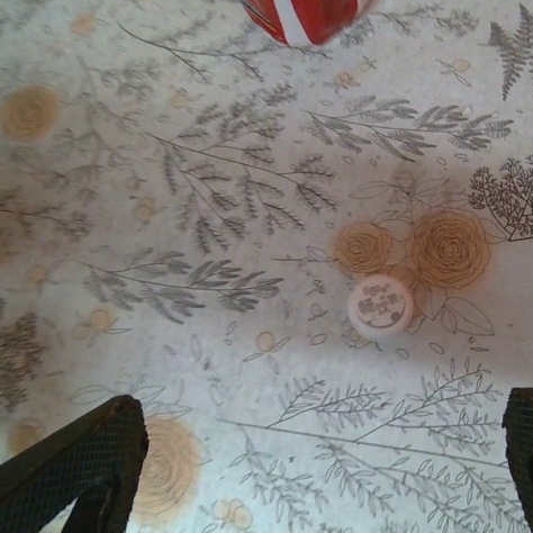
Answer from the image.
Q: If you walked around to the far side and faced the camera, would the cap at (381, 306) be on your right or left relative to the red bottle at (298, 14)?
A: left
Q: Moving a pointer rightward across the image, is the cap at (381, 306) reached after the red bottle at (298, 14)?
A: yes
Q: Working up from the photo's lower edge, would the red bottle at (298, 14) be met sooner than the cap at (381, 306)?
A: no
